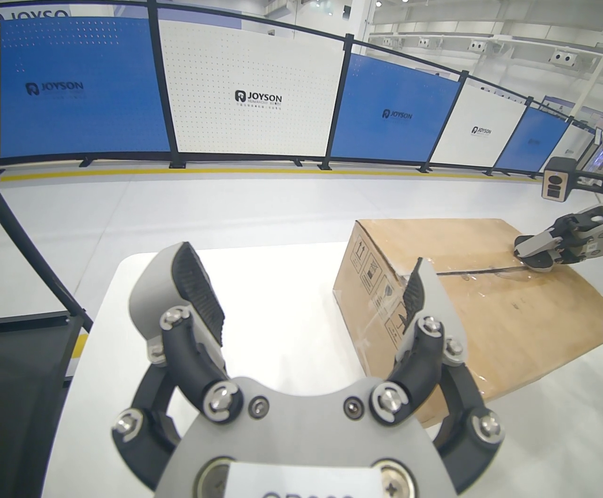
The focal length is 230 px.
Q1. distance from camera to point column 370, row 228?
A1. The depth is 30.9 cm.

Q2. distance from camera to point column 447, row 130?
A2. The depth is 274.6 cm.

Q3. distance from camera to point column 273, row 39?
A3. The depth is 170.3 cm.

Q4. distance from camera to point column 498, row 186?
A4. The depth is 310.3 cm.

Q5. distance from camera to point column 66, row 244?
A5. The depth is 115.6 cm.

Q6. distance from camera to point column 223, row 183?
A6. The depth is 195.6 cm.

